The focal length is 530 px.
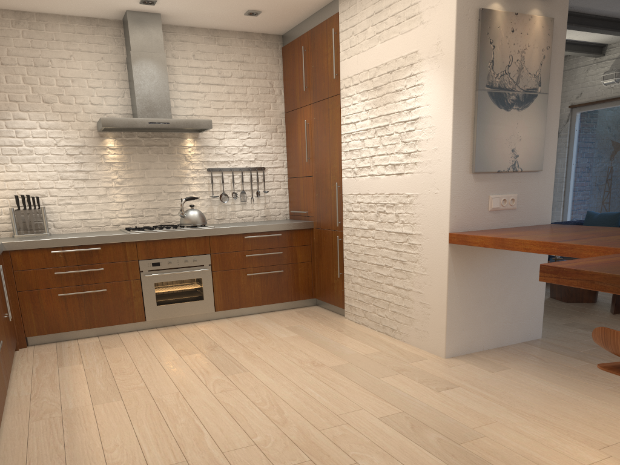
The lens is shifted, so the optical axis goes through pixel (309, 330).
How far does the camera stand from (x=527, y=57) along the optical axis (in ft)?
11.8

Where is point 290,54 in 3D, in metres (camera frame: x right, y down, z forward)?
(-0.20, -2.84, 5.41)

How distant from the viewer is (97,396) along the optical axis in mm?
3415

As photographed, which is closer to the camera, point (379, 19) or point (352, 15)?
point (379, 19)

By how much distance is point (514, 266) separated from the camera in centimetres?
400

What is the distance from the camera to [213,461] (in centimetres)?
255

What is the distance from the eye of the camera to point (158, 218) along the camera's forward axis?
17.8 ft

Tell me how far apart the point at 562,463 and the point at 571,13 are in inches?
224

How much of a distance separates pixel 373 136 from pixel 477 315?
1678mm

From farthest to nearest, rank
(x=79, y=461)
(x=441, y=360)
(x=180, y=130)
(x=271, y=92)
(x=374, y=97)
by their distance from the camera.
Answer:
1. (x=271, y=92)
2. (x=180, y=130)
3. (x=374, y=97)
4. (x=441, y=360)
5. (x=79, y=461)

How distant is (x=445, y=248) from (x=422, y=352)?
83 centimetres

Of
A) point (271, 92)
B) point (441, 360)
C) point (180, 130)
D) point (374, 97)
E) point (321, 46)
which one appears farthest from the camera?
point (271, 92)

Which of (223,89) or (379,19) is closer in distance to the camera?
(379,19)

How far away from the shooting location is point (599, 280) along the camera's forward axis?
195 centimetres

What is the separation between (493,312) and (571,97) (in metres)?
5.82

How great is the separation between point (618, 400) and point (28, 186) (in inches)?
198

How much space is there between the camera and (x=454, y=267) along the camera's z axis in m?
3.75

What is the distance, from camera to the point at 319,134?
5103 mm

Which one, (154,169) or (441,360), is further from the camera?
(154,169)

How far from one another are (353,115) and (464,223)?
5.04 ft

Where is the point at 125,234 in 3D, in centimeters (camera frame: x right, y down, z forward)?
(-165, -86, 472)

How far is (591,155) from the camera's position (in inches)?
313

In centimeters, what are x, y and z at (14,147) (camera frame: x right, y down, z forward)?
(-265, -164, 473)
